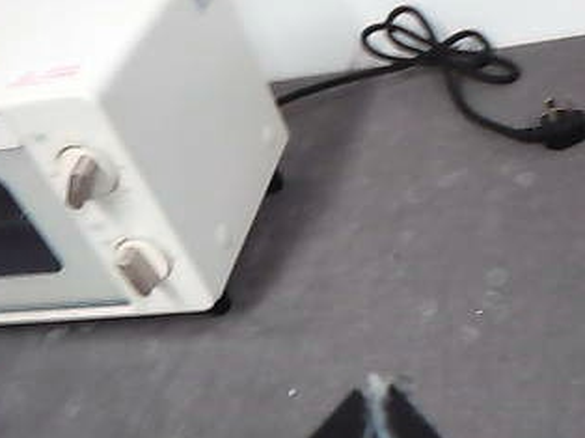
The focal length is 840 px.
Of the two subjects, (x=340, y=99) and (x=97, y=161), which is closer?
(x=97, y=161)

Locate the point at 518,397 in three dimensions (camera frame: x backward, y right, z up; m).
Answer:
(-0.476, 0.132, -0.104)

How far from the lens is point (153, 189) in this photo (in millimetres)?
529

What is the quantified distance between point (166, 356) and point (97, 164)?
0.159 metres

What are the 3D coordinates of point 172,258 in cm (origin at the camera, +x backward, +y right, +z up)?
(-56.1, -7.8, -2.6)

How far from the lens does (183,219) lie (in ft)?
1.830

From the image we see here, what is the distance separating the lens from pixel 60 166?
52.1cm

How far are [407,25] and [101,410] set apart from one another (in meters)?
0.437

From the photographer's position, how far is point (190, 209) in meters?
0.566

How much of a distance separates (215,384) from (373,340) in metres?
0.111

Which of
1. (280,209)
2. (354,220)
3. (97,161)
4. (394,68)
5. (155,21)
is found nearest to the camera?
(97,161)

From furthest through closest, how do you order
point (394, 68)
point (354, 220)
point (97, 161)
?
point (394, 68), point (354, 220), point (97, 161)

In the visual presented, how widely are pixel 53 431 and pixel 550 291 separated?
0.345 metres

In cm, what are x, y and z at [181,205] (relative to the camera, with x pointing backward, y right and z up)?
(-55.7, -7.2, 0.8)

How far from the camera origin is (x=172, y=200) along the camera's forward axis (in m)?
0.548

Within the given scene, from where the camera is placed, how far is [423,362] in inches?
20.52

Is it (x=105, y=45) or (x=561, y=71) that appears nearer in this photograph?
(x=105, y=45)

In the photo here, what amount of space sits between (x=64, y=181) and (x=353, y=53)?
1.275ft

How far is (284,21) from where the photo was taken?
0.827 m

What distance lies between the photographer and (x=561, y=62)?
735 mm

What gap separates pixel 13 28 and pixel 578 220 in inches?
16.02

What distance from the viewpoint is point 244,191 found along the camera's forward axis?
0.640m

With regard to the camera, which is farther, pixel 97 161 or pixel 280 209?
pixel 280 209
